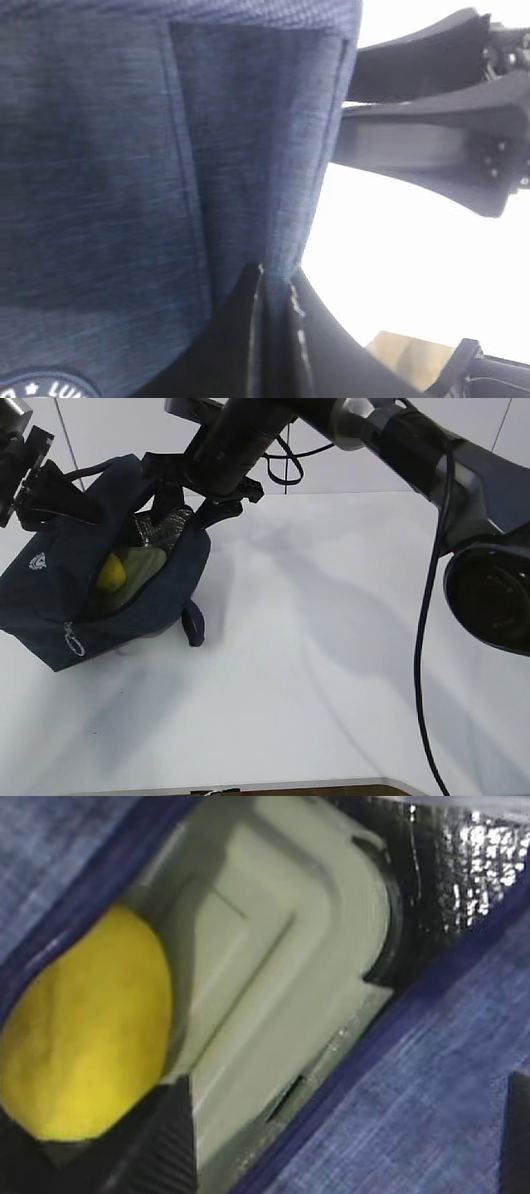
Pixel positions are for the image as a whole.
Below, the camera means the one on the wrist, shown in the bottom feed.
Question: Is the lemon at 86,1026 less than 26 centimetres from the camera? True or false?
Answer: true

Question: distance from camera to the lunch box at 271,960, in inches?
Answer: 8.3 inches

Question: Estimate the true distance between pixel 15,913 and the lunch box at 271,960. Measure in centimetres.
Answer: 7.0 centimetres

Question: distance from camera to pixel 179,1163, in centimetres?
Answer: 11.3 centimetres

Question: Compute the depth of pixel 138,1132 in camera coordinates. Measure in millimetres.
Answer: 100 millimetres

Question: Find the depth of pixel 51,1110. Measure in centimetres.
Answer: 20.5 centimetres

